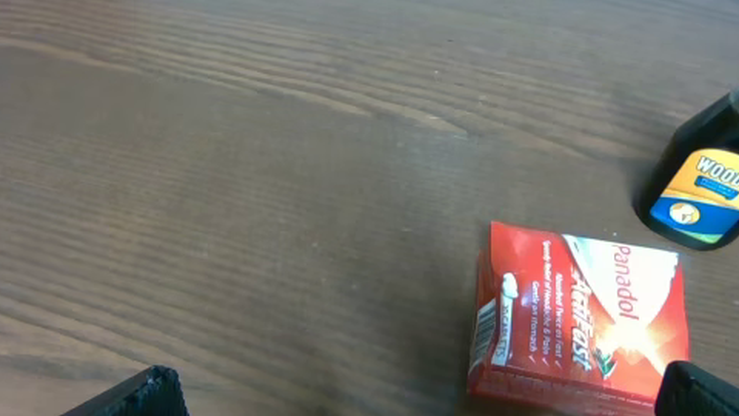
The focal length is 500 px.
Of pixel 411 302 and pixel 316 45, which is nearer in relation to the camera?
pixel 411 302

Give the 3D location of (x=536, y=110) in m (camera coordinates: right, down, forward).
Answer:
(0.109, -0.064, 0.319)

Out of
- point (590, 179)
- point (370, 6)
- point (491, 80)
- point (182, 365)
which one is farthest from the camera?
point (370, 6)

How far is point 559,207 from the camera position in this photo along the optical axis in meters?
0.269

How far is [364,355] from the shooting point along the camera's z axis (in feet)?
0.722

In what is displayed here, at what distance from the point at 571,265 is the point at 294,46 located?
0.251m

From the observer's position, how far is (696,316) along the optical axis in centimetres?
22.6

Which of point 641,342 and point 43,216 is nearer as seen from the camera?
point 641,342

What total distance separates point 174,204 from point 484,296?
170 millimetres

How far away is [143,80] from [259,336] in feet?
0.677

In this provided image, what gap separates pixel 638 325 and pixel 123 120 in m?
0.302

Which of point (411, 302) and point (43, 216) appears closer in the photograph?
point (411, 302)

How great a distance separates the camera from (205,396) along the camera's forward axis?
0.211m

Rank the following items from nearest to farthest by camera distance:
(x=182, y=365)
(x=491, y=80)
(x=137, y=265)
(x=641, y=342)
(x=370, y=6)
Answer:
1. (x=641, y=342)
2. (x=182, y=365)
3. (x=137, y=265)
4. (x=491, y=80)
5. (x=370, y=6)

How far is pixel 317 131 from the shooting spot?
12.16 inches

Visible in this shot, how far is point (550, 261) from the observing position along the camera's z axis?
0.680ft

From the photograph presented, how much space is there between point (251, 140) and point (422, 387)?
17.5 centimetres

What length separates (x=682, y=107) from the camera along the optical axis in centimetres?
32.0

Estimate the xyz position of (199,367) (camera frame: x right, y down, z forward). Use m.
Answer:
(-0.072, 0.068, 0.219)

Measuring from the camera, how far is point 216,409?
0.682 ft

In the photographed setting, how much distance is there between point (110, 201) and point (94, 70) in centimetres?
12.2

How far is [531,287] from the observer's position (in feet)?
0.654

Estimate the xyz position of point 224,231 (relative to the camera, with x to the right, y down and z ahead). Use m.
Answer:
(-0.074, 0.012, 0.263)
